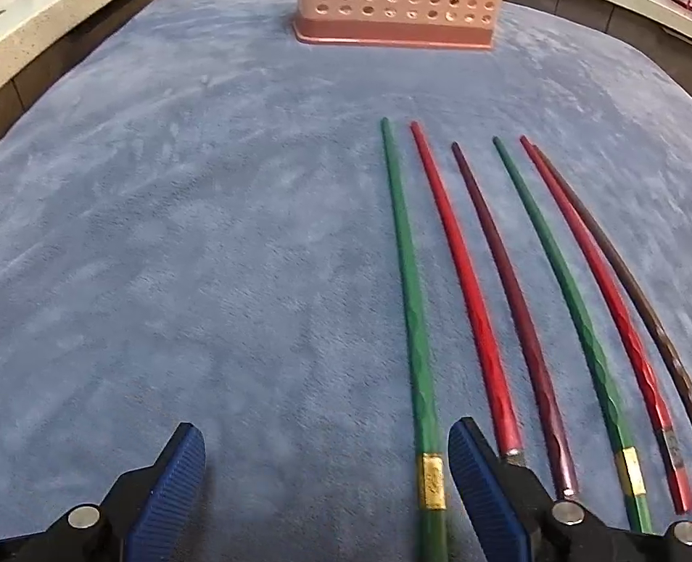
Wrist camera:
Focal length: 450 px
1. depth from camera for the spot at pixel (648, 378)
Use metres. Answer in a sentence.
By my estimate, the spot at pixel (648, 378) is 0.169m from the camera.
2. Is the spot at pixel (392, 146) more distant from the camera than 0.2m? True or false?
true
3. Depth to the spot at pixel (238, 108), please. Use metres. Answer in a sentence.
The spot at pixel (238, 108) sits 0.270m from the camera.
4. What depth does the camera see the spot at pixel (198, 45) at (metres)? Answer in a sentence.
By my estimate, the spot at pixel (198, 45) is 0.339m from the camera.
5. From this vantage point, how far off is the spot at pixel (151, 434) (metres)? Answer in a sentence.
Looking through the camera, the spot at pixel (151, 434) is about 0.143m away.
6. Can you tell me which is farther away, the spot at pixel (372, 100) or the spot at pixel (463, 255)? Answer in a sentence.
For the spot at pixel (372, 100) versus the spot at pixel (463, 255), the deeper object is the spot at pixel (372, 100).
